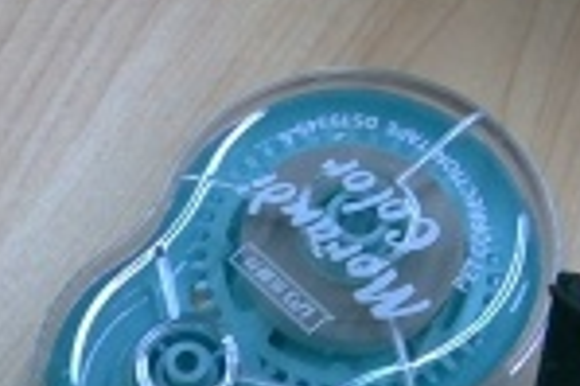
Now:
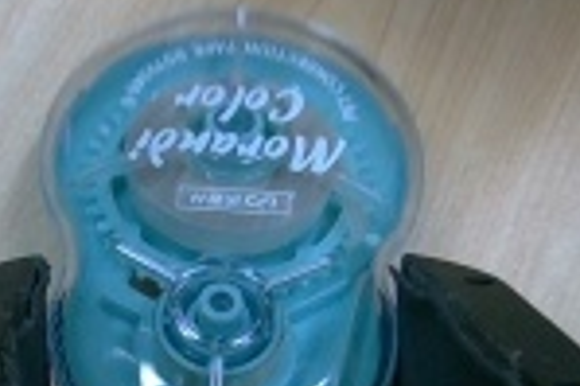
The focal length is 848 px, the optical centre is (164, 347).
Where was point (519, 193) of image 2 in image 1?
out of view
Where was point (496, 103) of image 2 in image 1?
out of view
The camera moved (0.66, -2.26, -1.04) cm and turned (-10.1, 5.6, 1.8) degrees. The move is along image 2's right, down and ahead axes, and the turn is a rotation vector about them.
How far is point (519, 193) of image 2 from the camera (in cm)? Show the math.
Same point in image 1: out of view, so can't triangulate
Depth ≈ 13.2 cm
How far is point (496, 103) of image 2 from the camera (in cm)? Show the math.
Same point in image 1: out of view, so can't triangulate
Depth ≈ 13.6 cm
